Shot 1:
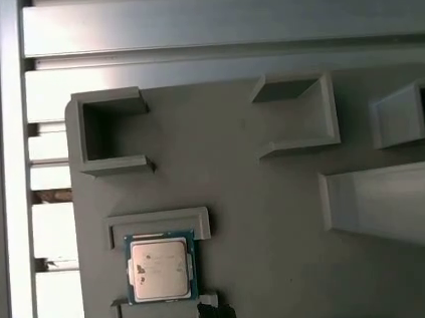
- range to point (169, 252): 20.8 centimeters
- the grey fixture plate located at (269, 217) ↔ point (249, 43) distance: 10.4 centimeters
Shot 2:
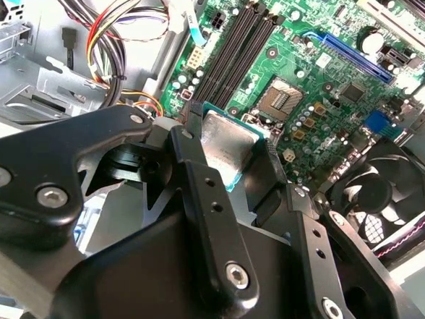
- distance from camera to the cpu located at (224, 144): 15.0 centimeters
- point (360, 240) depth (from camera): 11.3 centimeters
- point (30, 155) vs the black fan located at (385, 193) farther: the black fan located at (385, 193)
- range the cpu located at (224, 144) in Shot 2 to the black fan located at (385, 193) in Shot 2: 19.6 centimeters
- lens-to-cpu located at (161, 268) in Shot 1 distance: 20.8 centimeters
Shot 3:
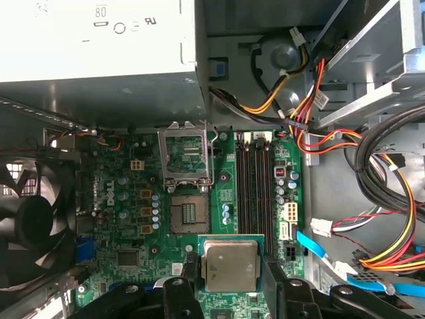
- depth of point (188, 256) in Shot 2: 7.1 centimeters
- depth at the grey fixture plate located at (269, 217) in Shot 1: 22.8 centimeters
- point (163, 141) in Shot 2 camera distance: 11.3 centimeters
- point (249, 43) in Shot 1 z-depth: 24.3 centimeters
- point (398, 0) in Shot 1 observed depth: 25.1 centimeters
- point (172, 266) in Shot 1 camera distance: 20.8 centimeters
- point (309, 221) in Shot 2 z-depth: 10.4 centimeters
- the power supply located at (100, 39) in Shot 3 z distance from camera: 14.1 centimeters
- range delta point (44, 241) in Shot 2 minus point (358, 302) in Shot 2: -3.6 centimeters
